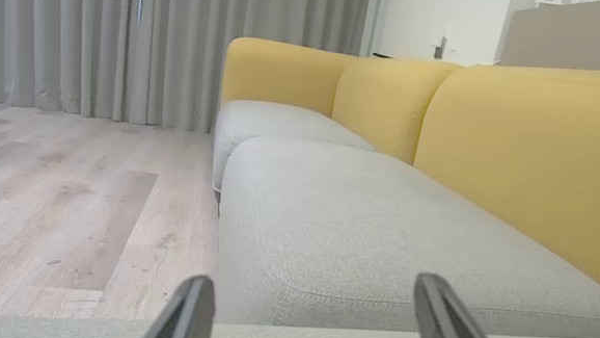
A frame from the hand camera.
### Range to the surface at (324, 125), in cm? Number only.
215.6

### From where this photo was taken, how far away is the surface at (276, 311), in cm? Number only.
58.6

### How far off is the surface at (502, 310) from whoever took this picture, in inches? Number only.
24.4

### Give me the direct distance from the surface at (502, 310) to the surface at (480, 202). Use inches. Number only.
25.8

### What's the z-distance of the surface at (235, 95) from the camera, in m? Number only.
2.827

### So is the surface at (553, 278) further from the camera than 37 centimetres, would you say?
Yes

